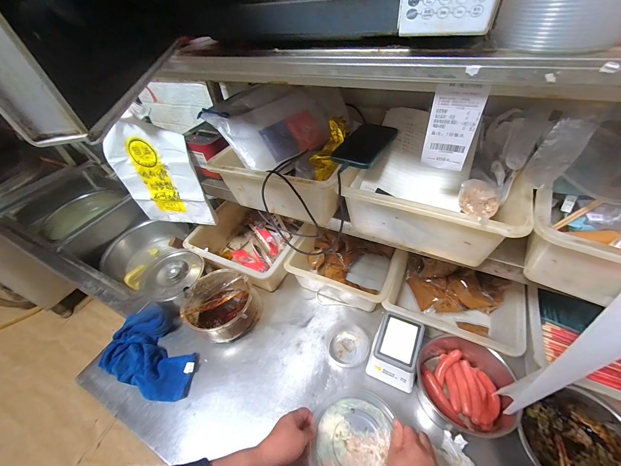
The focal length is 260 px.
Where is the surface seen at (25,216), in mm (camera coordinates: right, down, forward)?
(-1483, -86, 1365)

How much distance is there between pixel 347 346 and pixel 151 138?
0.702 m

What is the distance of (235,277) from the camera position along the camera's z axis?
711 mm

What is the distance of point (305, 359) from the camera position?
2.076 feet

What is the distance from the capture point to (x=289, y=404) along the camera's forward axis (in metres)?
0.570

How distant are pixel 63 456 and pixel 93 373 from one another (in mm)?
1094

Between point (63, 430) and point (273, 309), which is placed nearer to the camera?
point (273, 309)

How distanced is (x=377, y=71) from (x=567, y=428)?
0.714 m

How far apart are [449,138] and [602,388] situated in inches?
20.69

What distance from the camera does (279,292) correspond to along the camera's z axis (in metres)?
0.782

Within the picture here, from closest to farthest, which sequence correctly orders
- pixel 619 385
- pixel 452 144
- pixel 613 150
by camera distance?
pixel 452 144 → pixel 613 150 → pixel 619 385

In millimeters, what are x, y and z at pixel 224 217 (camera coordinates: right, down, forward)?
(-290, -52, 887)

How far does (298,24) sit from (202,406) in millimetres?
735

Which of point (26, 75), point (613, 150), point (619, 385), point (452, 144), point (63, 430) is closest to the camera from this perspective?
point (26, 75)

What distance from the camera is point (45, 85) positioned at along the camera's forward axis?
0.476ft

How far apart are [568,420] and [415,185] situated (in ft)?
1.757

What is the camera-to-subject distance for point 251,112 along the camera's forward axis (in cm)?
60.4

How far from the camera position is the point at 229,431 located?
1.791ft

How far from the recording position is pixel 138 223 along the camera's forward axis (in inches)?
50.31

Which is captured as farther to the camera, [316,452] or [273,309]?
[273,309]

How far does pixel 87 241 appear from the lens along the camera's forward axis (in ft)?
3.777

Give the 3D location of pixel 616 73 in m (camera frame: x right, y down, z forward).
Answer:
(0.265, -0.139, 0.228)
